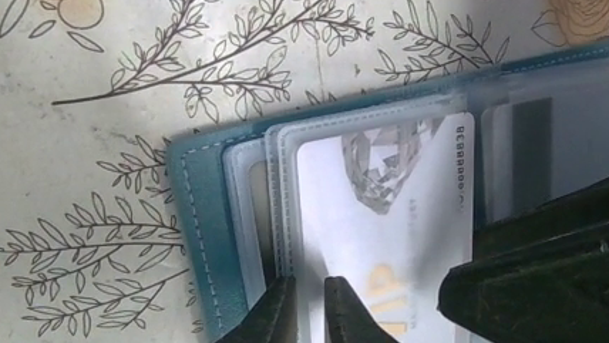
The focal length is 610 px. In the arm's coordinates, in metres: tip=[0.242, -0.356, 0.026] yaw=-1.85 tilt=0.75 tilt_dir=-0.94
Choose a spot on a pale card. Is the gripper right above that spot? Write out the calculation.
Pale card: at (384, 211)
Spot straight below the gripper: (296, 270)
Offset right in the picture ≈ 0.026 m
Offset up in the picture ≈ 0.013 m
Picture right, in the arm's axes = (cos(yaw), sin(yaw)) = (cos(-1.85), sin(-1.85)) = (-0.276, -0.961)
Picture up, in the arm's axes = (-sin(yaw), cos(yaw)) = (0.961, -0.276)
Move = offset right × picture right + offset up × picture up = 0.026 × (-0.276, -0.961) + 0.013 × (0.961, -0.276) = (0.005, -0.029) m
Target = tip + move = (0.242, -0.356) + (0.005, -0.029) = (0.247, -0.385) m
Length of the move = √(0.005² + (-0.029)²) = 0.029 m
Lined up (within 0.02 m)? 0.029 ≥ 0.02, so no
